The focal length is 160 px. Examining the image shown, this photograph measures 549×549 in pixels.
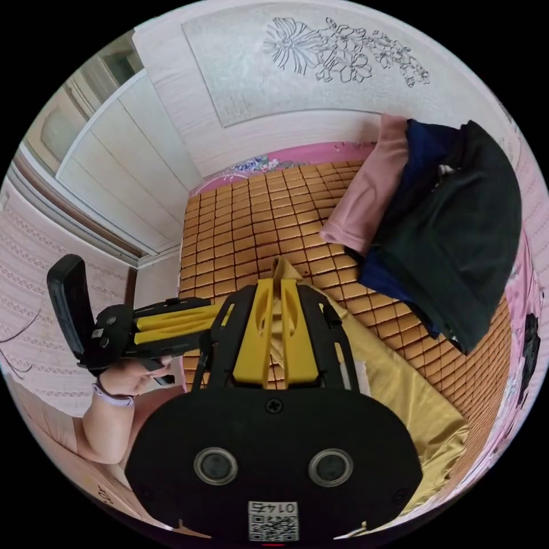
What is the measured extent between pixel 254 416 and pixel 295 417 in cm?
1.3

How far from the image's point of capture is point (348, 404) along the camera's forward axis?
4.2 cm

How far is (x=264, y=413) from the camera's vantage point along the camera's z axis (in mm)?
42

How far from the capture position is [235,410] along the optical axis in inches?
1.65

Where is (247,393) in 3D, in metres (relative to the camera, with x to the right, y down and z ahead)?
(-0.010, 0.040, 0.048)

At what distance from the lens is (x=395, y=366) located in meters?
0.215

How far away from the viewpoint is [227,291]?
318 millimetres

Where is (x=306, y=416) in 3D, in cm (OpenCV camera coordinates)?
(1.0, 4.5, 4.1)

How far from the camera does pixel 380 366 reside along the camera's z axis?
22.2cm

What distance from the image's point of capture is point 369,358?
0.756 ft

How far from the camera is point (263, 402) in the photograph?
0.147 ft

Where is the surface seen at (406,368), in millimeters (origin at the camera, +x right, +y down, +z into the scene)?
(241, 163, 209)

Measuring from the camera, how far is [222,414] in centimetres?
4.0
